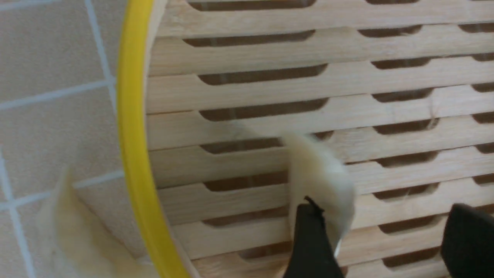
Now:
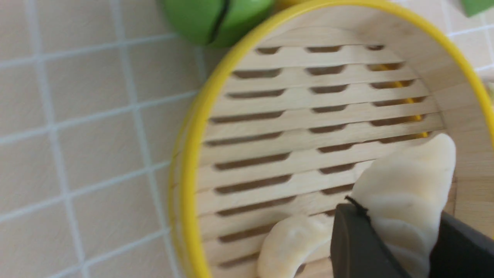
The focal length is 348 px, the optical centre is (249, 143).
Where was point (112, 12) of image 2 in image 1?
out of view
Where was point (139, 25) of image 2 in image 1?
out of view
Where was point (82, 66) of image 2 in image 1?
out of view
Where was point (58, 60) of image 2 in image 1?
out of view
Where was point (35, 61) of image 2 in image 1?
out of view
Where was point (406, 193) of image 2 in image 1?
moved
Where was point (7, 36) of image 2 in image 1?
out of view
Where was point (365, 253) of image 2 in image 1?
on the gripper
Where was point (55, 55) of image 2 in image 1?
out of view
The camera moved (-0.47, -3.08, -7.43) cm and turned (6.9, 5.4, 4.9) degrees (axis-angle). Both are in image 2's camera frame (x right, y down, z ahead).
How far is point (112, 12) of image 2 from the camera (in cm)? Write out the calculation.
Same point in image 1: out of view, so can't triangulate
Depth ≈ 25.0 cm
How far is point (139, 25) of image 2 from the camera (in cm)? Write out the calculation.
Same point in image 1: out of view, so can't triangulate
Depth ≈ 25.5 cm
